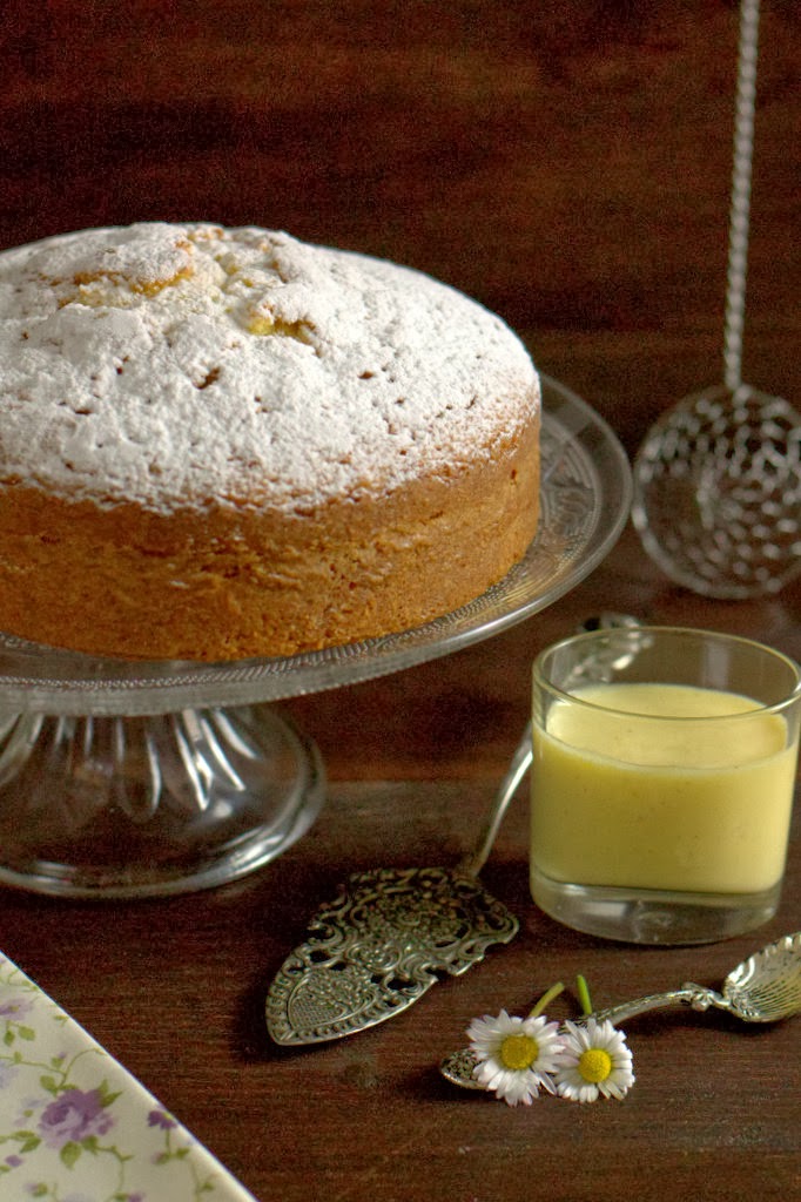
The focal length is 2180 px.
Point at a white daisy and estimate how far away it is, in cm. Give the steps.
Position in the image: (515, 1055)
Edge pixels: (471, 1021), (554, 1086)
Apparent size = sqrt((554 - 471)^2 + (1086 - 1021)^2) = 105 px
Physical size ≈ 2.8 cm
Depth = focal length * physical size / apparent size = 2180 * 2.8 / 105 = 58.1 cm
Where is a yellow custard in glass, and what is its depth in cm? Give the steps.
Position in the image: (661, 790)
Edge pixels: (532, 783), (792, 797)
Apparent size = sqrt((792 - 532)^2 + (797 - 783)^2) = 260 px
Physical size ≈ 7.3 cm
Depth = focal length * physical size / apparent size = 2180 * 7.3 / 260 = 61.2 cm
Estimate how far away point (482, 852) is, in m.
0.662
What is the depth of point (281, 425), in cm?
59.8
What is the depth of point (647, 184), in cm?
77.7
